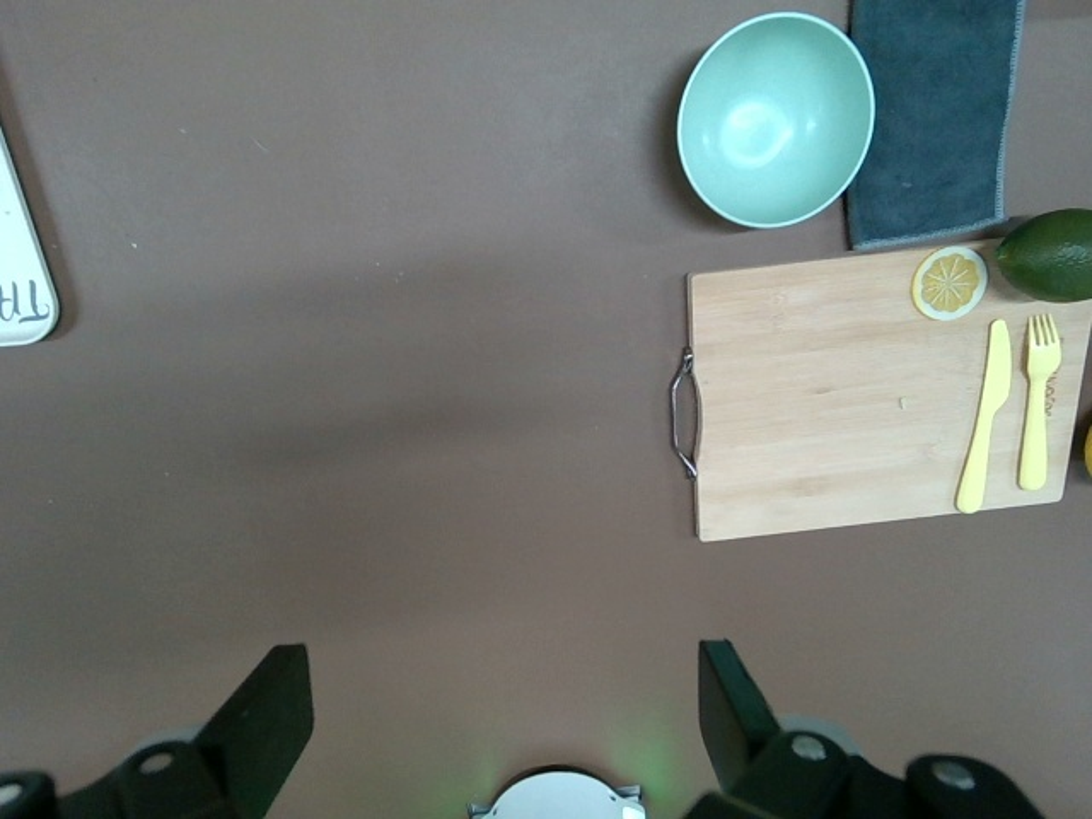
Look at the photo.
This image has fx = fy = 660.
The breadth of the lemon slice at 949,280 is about 0.059 m.
